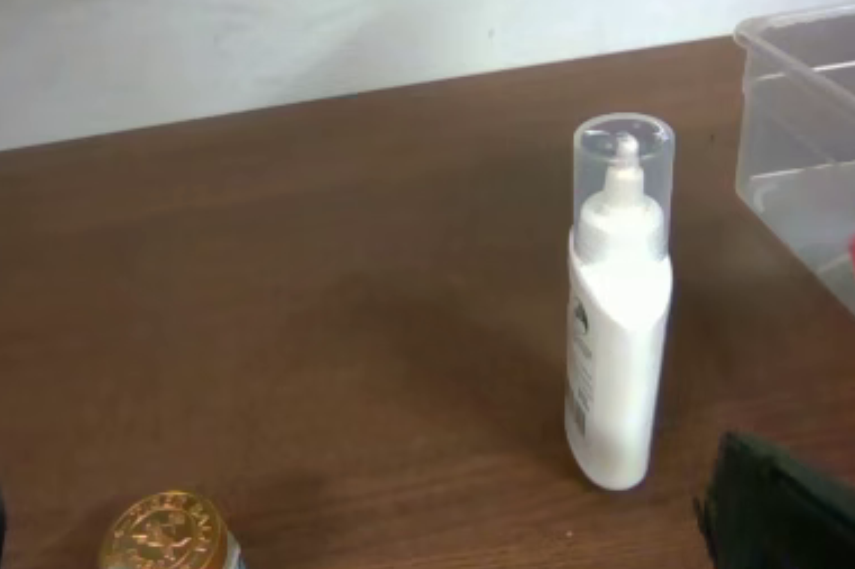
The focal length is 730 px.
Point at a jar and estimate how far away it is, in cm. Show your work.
Position in the image: (169, 556)
Edge pixels: (100, 555), (239, 555)
Size in the image = 239 - 100 = 139 px
Actual size ≈ 4.3 cm
Depth = focal length * actual size / size in the image = 730 * 4.3 / 139 = 22.6 cm
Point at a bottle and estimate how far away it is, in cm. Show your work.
Position in the image: (619, 268)
Edge pixels: (571, 301), (670, 303)
Size in the image = sqrt((670 - 571)^2 + (303 - 301)^2) = 99 px
Actual size ≈ 3.0 cm
Depth = focal length * actual size / size in the image = 730 * 3.0 / 99 = 22.1 cm
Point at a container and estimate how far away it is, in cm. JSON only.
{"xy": [835, 160], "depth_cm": 32.6}
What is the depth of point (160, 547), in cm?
22.3
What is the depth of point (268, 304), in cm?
40.0
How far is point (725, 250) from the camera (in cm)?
38.7
